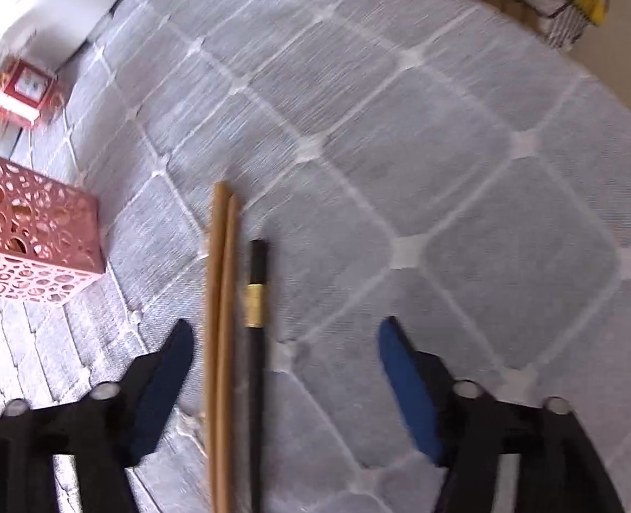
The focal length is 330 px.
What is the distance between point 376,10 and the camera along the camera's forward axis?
153 mm

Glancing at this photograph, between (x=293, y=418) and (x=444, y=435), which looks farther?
(x=293, y=418)

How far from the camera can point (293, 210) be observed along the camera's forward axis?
15.3 centimetres

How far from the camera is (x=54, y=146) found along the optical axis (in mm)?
247

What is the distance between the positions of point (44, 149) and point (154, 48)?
0.172m

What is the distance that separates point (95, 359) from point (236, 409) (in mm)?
117

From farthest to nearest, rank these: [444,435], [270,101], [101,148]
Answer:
[101,148] > [270,101] > [444,435]

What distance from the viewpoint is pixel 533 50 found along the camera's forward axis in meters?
0.120

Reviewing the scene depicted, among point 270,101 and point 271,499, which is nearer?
point 271,499

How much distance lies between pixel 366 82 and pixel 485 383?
0.147m

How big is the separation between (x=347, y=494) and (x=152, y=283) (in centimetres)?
15.2

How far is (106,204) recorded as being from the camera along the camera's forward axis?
202 mm

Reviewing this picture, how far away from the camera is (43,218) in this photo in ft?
0.508

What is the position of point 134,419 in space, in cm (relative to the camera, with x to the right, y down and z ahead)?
(-4.2, 4.0, 6.5)

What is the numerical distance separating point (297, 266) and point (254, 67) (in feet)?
0.406

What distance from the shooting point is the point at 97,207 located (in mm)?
206

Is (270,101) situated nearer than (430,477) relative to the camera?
No

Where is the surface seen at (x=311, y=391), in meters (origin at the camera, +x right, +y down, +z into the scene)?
(-0.001, 0.059, 0.137)

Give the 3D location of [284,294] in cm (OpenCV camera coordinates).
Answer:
(-1.4, 1.7, 14.9)

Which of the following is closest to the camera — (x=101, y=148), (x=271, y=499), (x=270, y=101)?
(x=271, y=499)

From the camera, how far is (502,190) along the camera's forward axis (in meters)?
0.121

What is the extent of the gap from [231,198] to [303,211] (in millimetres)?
40

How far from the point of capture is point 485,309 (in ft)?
0.385
